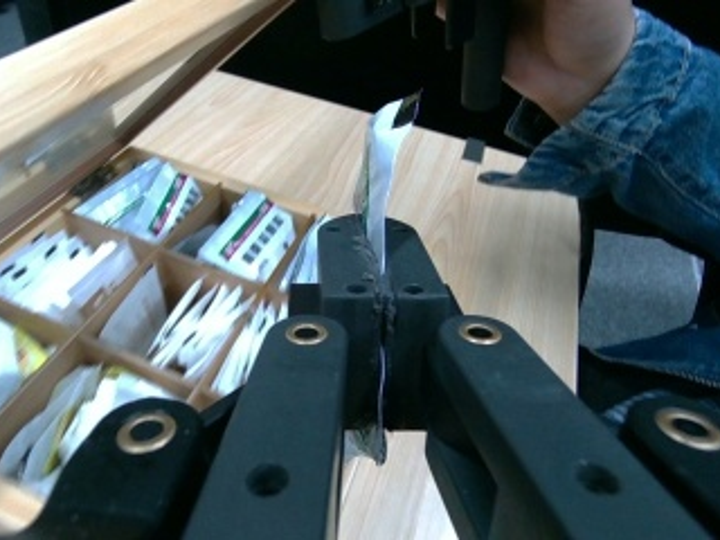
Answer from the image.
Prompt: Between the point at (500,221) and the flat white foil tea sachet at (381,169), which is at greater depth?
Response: The point at (500,221) is deeper.

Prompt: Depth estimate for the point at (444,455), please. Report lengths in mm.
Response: It's roughly 81 mm from the lens.

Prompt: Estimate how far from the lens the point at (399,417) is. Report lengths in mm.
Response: I'd say 90 mm.

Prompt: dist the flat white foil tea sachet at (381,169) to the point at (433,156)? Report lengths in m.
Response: Roughly 0.448 m.

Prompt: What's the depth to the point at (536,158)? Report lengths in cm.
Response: The point at (536,158) sits about 33.7 cm away.

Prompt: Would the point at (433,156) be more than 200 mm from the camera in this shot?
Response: yes

